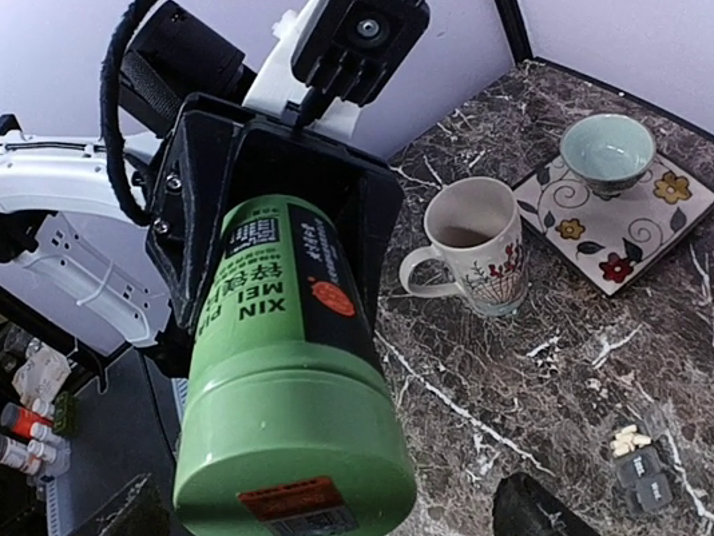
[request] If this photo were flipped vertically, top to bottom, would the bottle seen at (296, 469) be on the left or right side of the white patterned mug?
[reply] left
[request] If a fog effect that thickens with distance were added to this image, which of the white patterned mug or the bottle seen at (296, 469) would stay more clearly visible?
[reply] the bottle
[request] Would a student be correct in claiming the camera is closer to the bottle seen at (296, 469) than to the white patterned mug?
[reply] yes
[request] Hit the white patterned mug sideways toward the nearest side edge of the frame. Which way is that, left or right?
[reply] right
